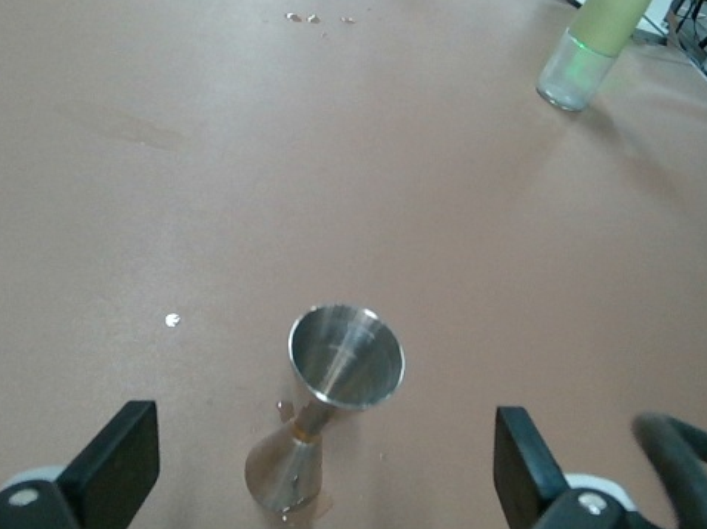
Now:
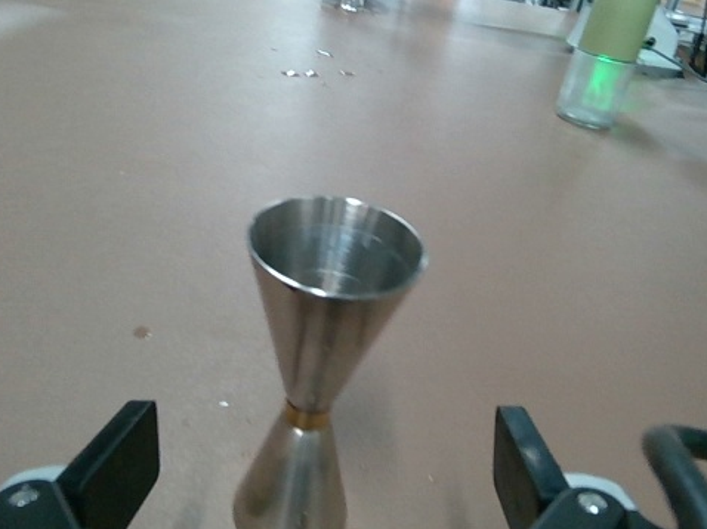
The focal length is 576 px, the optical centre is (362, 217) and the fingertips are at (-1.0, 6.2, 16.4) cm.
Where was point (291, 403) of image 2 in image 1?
[295, 422]
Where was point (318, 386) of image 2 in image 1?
[320, 428]
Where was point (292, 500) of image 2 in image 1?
[287, 476]
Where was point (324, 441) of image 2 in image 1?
[316, 445]
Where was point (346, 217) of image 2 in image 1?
[358, 319]
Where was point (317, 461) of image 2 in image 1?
[309, 456]
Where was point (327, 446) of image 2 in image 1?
[317, 447]
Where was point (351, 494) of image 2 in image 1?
[326, 464]
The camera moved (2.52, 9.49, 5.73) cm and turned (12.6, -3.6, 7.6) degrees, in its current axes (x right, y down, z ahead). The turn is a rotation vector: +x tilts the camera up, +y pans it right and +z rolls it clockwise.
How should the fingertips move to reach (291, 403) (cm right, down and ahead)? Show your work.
Match in image 1: (295, 422)
Lens distortion: small
Corrected for the turn = (295, 422) rotated by (-12.6, 3.6, -7.6) degrees = (366, 584)
Shift in y = 584 - 403 = 181 px
Pixels from centre = 584 - 217 = 367 px
Depth = (focal length * move down - pixels from centre * move ahead) / shift = (576 * 9.49 - 367 * 5.73) / 181 = (5466.24 - 2102.91) / 181 = 3363.33 / 181 = 18.6 cm
Right of the camera = (x - centre x) * depth / focal length = (291 - 362) * 18.6 / 576 = -2.3 cm
Down from the camera = (y - centre y) * depth / focal length = (403 - 217) * 18.6 / 576 = 6.0 cm
From the fingertips = (right, down, depth) - fingertips = (-2.3, 6.0, 18.6) - (-1.0, 6.2, 16.4) = (-1.3, -0.2, 2.2) cm
Between the fingers? no
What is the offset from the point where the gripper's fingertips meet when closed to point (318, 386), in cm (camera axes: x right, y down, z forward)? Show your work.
Match in image 1: (320, 428)
Lens distortion: small
Corrected for the turn = (320, 428) rotated by (-12.6, 3.6, -7.6) degrees = (394, 588)
Shift in y = 588 - 386 = 202 px
Pixels from centre = 588 - 217 = 371 px
Depth = (focal length * move down - pixels from centre * move ahead) / shift = (576 * 9.49 - 371 * 5.73) / 202 = (5466.24 - 2125.83) / 202 = 3340.41 / 202 = 16.5 cm
Right of the camera = (x - centre x) * depth / focal length = (318 - 362) * 16.5 / 576 = -1.3 cm
Down from the camera = (y - centre y) * depth / focal length = (386 - 217) * 16.5 / 576 = 4.8 cm
From the fingertips = (right, down, depth) - fingertips = (-1.3, 4.8, 16.5) - (-1.0, 6.2, 16.4) = (-0.3, -1.4, 0.1) cm
Between the fingers? maybe
